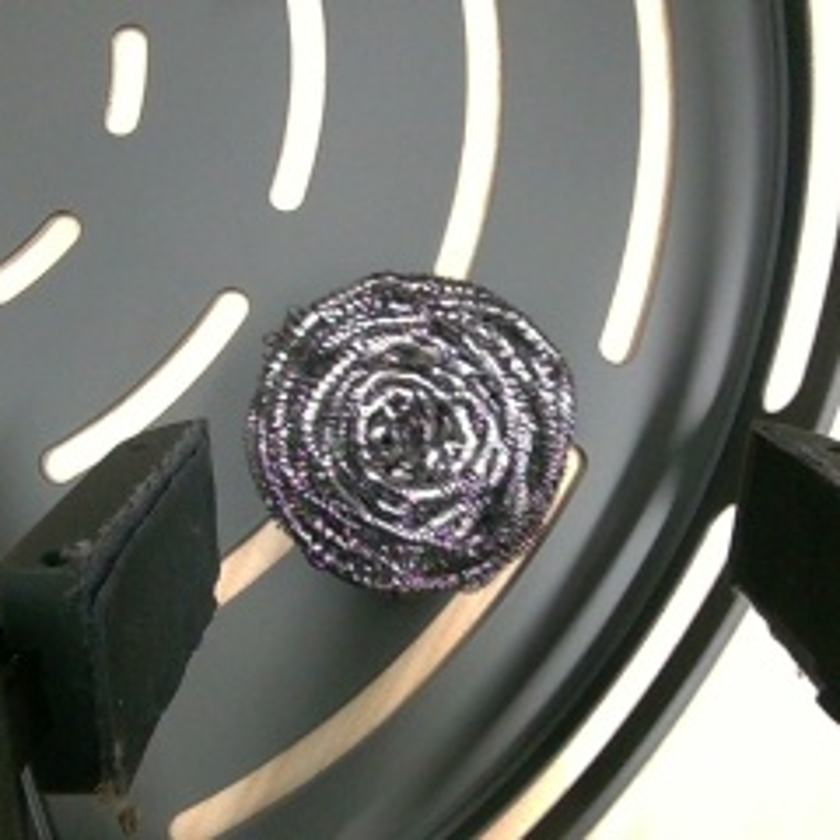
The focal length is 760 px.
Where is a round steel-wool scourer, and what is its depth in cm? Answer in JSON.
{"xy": [411, 411], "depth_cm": 12.7}
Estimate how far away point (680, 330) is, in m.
0.171
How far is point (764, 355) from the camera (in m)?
0.170
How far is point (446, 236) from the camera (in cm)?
17.1
